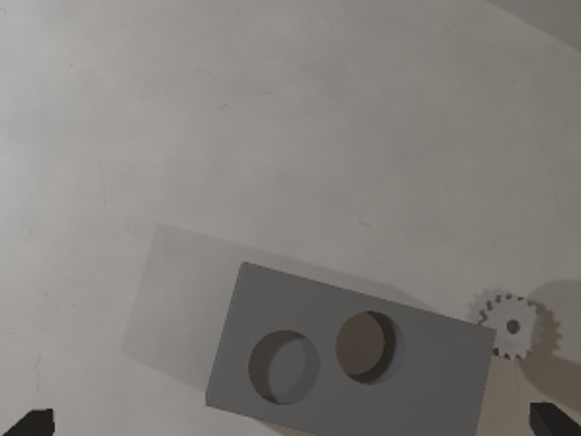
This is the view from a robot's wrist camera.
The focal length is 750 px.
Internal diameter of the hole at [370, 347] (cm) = 4.1
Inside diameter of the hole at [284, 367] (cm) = 4.1
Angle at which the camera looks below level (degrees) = 82
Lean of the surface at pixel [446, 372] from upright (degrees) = 90
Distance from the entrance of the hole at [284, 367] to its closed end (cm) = 0.9
